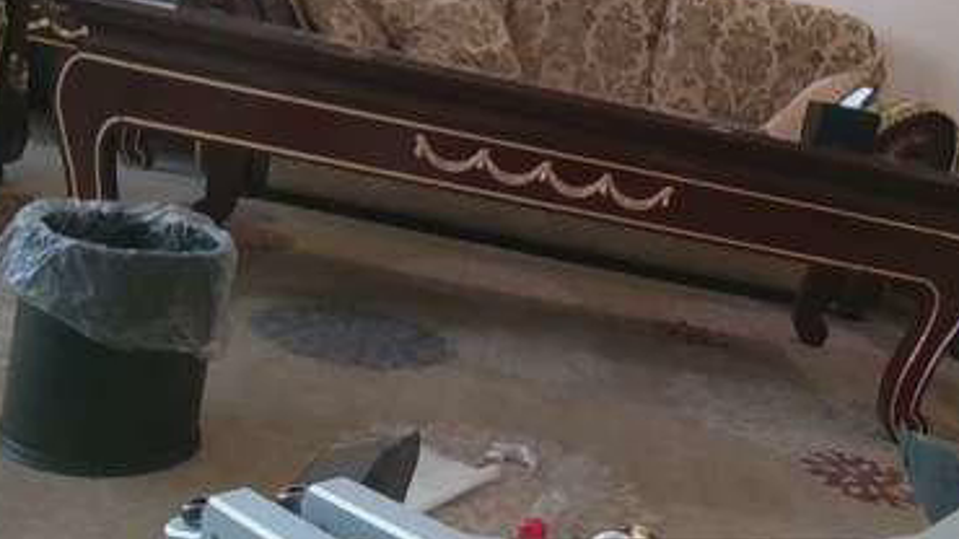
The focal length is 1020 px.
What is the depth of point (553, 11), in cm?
344.8
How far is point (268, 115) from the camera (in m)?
1.717
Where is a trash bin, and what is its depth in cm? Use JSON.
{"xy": [120, 288], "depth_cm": 109.2}
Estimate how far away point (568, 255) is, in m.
2.959
